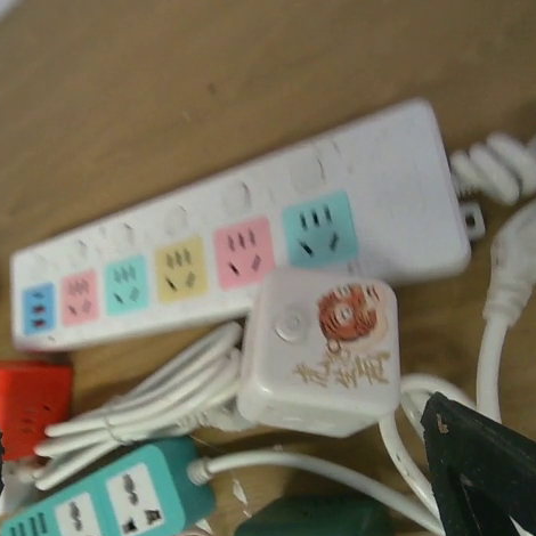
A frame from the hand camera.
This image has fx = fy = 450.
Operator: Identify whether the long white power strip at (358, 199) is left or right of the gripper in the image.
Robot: right
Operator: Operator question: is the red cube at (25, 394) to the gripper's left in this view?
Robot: yes
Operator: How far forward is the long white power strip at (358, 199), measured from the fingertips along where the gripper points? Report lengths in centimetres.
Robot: about 13.2 cm
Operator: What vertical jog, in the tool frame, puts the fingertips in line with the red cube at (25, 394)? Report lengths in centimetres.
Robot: 13.1 cm down
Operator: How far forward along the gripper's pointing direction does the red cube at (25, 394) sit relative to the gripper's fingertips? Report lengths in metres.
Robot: about 0.160 m
